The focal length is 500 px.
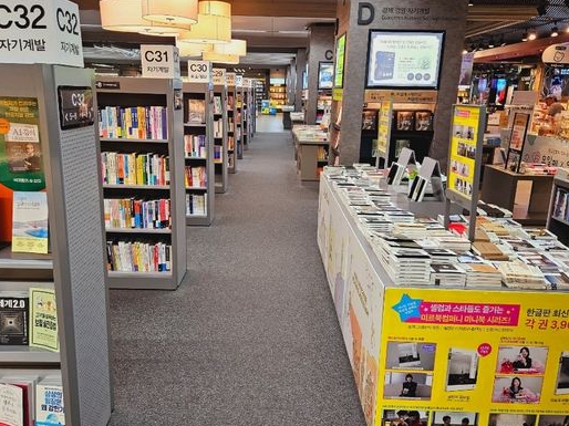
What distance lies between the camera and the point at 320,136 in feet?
33.7

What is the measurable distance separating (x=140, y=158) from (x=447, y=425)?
3.42 metres

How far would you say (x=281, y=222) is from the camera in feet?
23.8

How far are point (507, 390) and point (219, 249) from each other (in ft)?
13.0

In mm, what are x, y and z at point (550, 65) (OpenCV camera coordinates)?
(9533, -5276, 17871)

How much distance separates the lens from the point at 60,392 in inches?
89.4

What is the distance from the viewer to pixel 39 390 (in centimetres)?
230

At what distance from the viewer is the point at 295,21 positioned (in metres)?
13.3

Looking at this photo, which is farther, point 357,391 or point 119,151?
point 119,151

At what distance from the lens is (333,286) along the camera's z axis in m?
4.33

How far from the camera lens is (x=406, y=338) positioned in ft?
8.18

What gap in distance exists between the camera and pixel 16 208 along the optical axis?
2128mm

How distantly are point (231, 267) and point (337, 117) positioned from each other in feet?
9.63

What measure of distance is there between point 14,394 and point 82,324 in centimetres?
43

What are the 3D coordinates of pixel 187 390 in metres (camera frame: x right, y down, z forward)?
(-0.61, 1.12, 3.13)

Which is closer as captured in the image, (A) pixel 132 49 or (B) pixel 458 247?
(B) pixel 458 247

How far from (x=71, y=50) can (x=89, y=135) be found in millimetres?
408

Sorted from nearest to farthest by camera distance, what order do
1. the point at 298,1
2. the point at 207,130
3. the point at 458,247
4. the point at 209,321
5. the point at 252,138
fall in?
the point at 458,247 → the point at 209,321 → the point at 207,130 → the point at 298,1 → the point at 252,138

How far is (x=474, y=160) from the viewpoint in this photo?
9.58ft

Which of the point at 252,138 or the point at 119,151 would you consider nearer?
the point at 119,151

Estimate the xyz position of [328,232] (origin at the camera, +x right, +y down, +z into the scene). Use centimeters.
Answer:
(43, 20, 491)

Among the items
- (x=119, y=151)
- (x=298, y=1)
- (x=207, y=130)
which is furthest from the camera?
(x=298, y=1)

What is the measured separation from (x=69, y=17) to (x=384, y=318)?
2.02m
